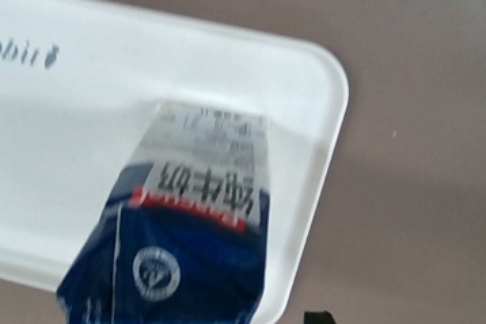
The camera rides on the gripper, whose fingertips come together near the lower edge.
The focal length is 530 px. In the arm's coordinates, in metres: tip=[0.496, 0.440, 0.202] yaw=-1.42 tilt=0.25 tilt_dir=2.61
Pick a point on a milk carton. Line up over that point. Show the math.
Milk carton: pixel (174, 278)
Spot straight below the gripper: (149, 321)
Gap right in the picture ~ 0.005 m
Gap up in the picture ~ 0.006 m
Picture right, in the arm's axes = (cos(yaw), sin(yaw)) = (cos(-1.42), sin(-1.42)) = (0.150, -0.989)
Picture up, in the arm's axes = (-sin(yaw), cos(yaw)) = (0.989, 0.150)
Move = gap right * picture right + gap up * picture up = 0.005 * (0.150, -0.989) + 0.006 * (0.989, 0.150) = (0.007, -0.004) m
Goal = tip + move = (0.496, 0.440) + (0.007, -0.004) = (0.503, 0.436) m
Distance to move = sqrt(0.007**2 + (-0.004)**2) = 0.008 m
Lined up already (within 0.02 m)? 0.008 < 0.02, so yes
